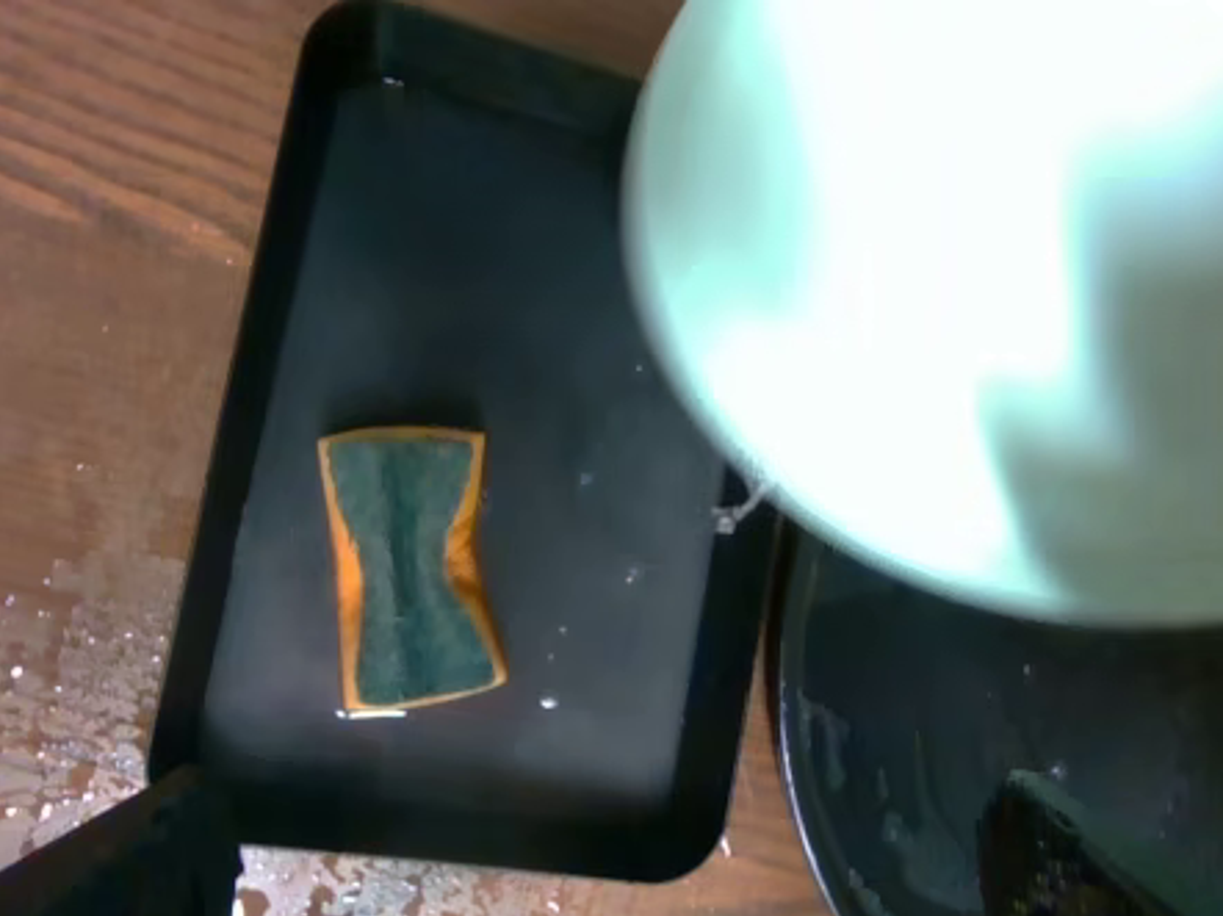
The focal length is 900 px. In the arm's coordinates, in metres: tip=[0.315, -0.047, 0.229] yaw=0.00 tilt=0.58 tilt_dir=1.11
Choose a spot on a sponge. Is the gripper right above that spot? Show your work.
Sponge: pixel (421, 660)
Spot straight below the gripper: (426, 636)
Gap right in the picture ≈ -0.002 m
Gap up in the picture ≈ -0.008 m
Picture right, in the arm's axes = (cos(yaw), sin(yaw)) = (cos(0.00), sin(0.00)) = (1.000, 0.000)
Picture up, in the arm's axes = (-sin(yaw), cos(yaw)) = (0.000, 1.000)
Move = gap right * picture right + gap up * picture up = -0.002 * (1.000, 0.000) + (-0.008) * (0.000, 1.000) = (-0.002, -0.008) m
New position = tip + move = (0.315, -0.047) + (-0.002, -0.008) = (0.313, -0.055) m
Length of the move = sqrt((-0.002)^2 + (-0.008)^2) = 0.008 m
Lined up (within 0.02 m)? 0.008 < 0.02, so yes
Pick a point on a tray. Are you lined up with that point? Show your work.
Tray: pixel (441, 314)
Spot straight below the gripper: (426, 636)
Gap right in the picture ≈ 0.004 m
Gap up in the picture ≈ 0.114 m
Picture right, in the arm's axes = (cos(yaw), sin(yaw)) = (cos(0.00), sin(0.00)) = (1.000, 0.000)
Picture up, in the arm's axes = (-sin(yaw), cos(yaw)) = (0.000, 1.000)
Move = gap right * picture right + gap up * picture up = 0.004 * (1.000, 0.000) + 0.114 * (0.000, 1.000) = (0.004, 0.114) m
New position = tip + move = (0.315, -0.047) + (0.004, 0.114) = (0.319, 0.067) m
Length of the move = sqrt(0.004^2 + 0.114^2) = 0.114 m
Lined up (within 0.02 m)? 0.114 >= 0.02, so no
